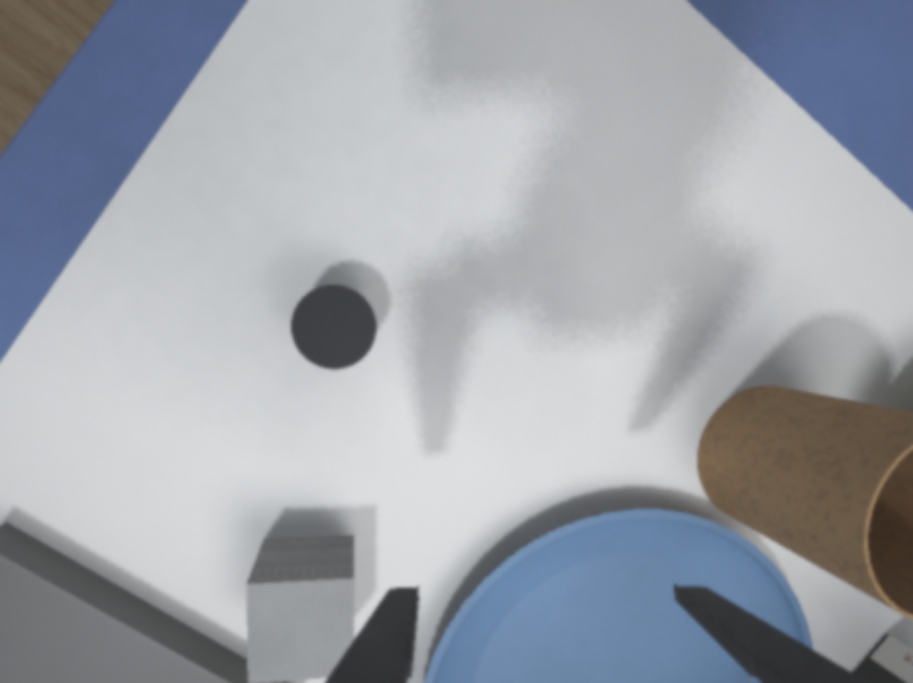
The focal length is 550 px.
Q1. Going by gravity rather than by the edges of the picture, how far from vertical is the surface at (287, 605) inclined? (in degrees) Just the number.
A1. 90

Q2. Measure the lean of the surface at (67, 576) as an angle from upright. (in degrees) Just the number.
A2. 0

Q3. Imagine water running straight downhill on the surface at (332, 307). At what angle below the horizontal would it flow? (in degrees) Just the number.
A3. 0

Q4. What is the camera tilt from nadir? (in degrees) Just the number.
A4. 11

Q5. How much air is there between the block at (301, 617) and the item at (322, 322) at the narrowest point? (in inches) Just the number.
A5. 2.6

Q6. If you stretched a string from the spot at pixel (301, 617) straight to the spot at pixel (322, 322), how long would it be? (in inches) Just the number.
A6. 3.6

